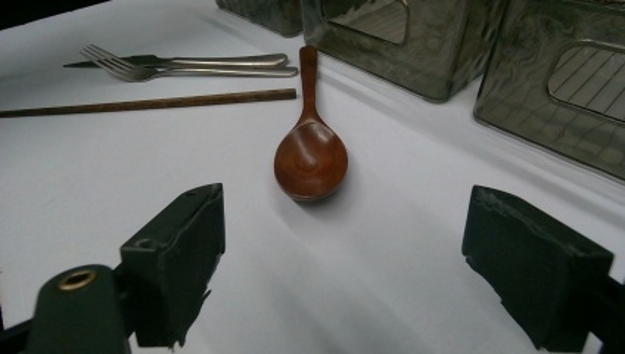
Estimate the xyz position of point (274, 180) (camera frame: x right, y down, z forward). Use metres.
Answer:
(-0.022, 0.002, 0.186)

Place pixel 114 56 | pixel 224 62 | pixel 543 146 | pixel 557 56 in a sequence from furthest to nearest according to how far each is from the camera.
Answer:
pixel 114 56 → pixel 224 62 → pixel 543 146 → pixel 557 56

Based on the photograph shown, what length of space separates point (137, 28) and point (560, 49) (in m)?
0.415

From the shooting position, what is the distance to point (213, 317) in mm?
135

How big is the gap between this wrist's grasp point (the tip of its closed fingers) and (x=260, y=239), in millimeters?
64

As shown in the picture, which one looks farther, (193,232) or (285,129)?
(285,129)

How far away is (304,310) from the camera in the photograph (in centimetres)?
13.3

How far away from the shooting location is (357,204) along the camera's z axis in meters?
0.170

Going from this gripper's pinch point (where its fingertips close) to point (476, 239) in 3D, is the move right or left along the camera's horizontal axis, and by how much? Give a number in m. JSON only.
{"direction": "right", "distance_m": 0.036}

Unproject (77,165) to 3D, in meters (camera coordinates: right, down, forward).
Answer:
(-0.159, -0.008, 0.215)

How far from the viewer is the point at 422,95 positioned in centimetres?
22.5

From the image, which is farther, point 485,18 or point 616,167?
point 485,18

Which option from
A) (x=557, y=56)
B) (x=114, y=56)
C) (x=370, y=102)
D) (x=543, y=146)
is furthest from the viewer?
(x=114, y=56)

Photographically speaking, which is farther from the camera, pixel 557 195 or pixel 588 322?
pixel 557 195

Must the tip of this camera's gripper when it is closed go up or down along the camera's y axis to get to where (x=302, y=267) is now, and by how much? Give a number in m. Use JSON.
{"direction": "down", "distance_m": 0.035}

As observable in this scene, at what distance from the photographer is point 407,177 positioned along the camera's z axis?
7.02 inches

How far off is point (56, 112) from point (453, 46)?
12.06 inches

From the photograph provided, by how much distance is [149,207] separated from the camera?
0.182 metres

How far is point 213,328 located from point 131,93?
225 mm

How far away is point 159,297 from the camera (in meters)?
0.061

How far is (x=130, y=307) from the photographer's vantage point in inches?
2.44

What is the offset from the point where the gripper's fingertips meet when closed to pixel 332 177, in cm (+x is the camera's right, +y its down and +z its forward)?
(0.2, -0.6, 5.8)

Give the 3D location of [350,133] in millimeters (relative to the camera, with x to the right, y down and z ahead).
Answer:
(25, -28, 209)

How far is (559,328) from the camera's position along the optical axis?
0.063 m

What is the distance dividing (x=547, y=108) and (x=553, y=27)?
4.1cm

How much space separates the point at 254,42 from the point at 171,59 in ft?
0.264

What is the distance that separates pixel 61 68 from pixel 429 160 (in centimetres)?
36.4
